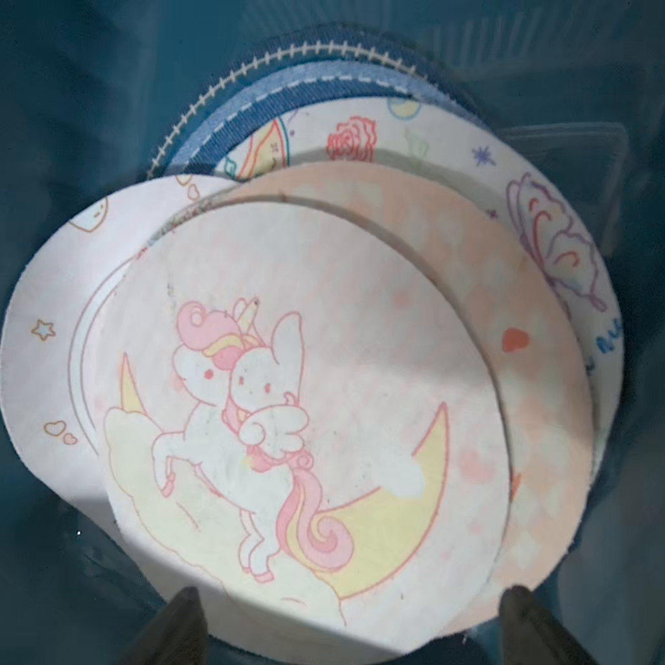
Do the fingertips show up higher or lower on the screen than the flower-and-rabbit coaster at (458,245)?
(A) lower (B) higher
(A)
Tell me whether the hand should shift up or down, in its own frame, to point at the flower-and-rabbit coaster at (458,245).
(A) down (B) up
(B)
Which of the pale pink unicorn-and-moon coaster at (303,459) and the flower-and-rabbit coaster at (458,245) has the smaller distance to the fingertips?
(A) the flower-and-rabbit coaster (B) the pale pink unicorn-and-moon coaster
(B)
